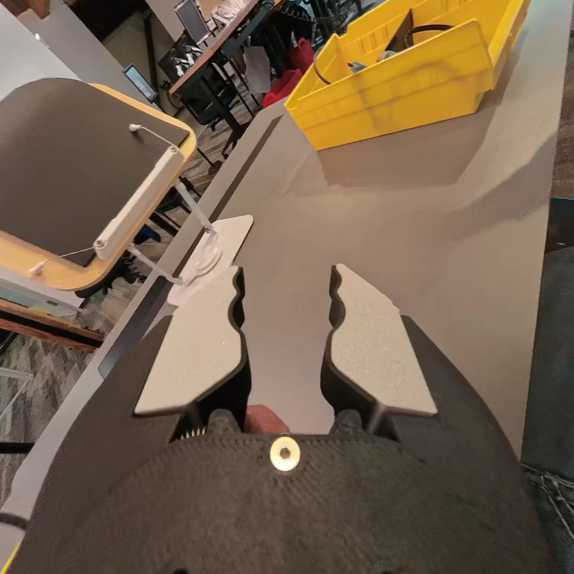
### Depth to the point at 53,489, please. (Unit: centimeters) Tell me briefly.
The point at 53,489 is at a depth of 4.8 cm.

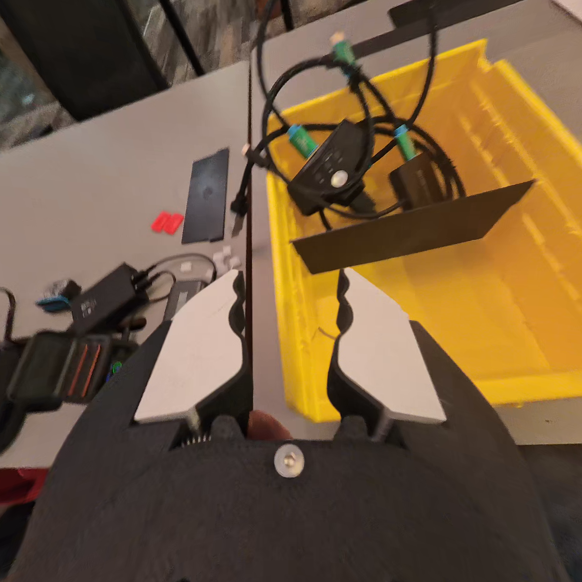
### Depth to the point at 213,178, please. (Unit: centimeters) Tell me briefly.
The point at 213,178 is at a depth of 42.1 cm.

